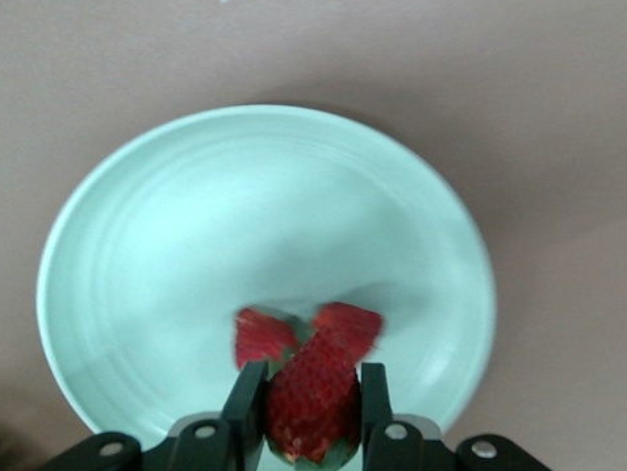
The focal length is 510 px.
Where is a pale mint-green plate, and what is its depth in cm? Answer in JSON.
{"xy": [295, 209], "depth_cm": 23.1}
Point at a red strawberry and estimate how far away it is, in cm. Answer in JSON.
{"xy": [312, 403], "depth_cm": 14.1}
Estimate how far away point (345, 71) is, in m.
0.22
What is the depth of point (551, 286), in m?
0.26
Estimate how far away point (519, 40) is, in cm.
21.7
